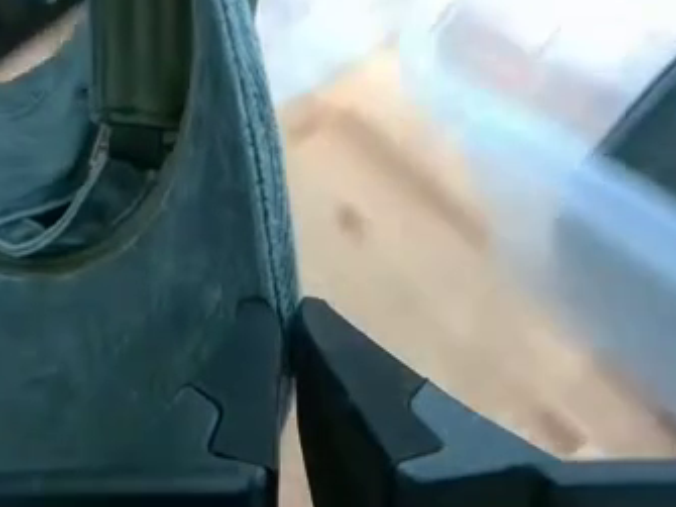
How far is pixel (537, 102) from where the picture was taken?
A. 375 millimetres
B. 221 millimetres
A. 375 millimetres
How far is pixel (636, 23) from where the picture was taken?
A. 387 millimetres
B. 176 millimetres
A. 387 millimetres
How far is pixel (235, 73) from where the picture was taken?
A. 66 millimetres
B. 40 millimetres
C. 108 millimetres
C. 108 millimetres
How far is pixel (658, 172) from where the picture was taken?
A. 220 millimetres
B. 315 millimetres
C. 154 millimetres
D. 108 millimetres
B. 315 millimetres
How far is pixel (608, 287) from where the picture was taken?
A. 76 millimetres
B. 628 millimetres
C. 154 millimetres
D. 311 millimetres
D. 311 millimetres
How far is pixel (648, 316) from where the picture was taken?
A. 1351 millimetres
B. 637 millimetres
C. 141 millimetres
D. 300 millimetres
D. 300 millimetres
